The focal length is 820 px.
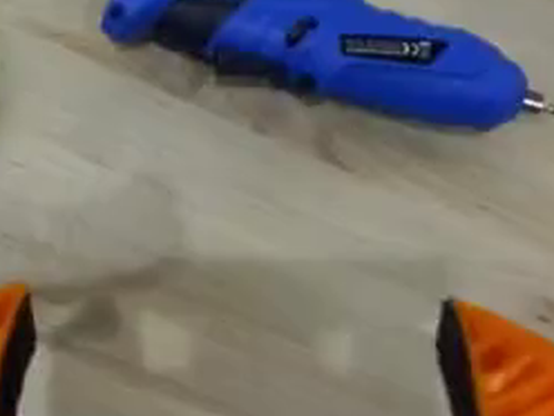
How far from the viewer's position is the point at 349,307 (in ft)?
1.357

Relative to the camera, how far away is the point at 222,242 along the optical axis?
15.88 inches

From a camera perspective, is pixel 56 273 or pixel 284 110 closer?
pixel 56 273

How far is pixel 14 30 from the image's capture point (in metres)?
0.392

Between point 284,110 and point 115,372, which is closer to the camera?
point 115,372

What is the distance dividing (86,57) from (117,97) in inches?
0.97

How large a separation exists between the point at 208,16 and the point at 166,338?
153mm

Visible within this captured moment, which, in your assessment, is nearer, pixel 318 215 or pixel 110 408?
pixel 110 408

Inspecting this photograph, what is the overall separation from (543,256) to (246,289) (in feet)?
0.519

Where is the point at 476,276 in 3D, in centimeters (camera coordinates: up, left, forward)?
(-3.6, -10.2, 43.0)

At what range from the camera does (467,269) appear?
0.429m

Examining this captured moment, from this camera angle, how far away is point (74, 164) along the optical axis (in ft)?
1.286

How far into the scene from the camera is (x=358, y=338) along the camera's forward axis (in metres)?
0.413

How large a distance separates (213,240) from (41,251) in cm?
8.4

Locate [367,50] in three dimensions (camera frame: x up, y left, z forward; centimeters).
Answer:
(7.1, -4.0, 38.2)

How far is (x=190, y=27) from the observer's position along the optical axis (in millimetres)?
377

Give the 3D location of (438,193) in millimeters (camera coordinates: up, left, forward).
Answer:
(7, -82, 430)

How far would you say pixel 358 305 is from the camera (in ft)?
1.361

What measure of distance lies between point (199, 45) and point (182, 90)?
0.033m

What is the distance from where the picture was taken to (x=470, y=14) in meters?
0.443

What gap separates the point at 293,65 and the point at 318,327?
12.8cm
